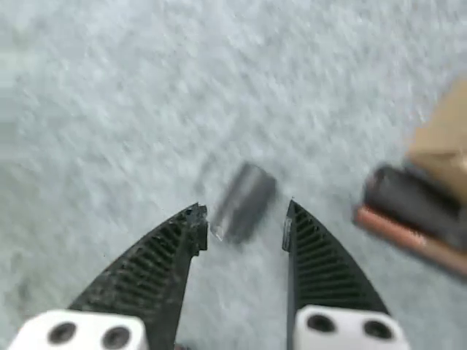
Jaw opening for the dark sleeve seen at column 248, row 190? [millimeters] Approximately 21 mm.
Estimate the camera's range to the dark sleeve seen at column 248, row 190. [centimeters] Approximately 14.5 cm.
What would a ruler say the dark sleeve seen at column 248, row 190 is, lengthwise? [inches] Approximately 1.5 in.
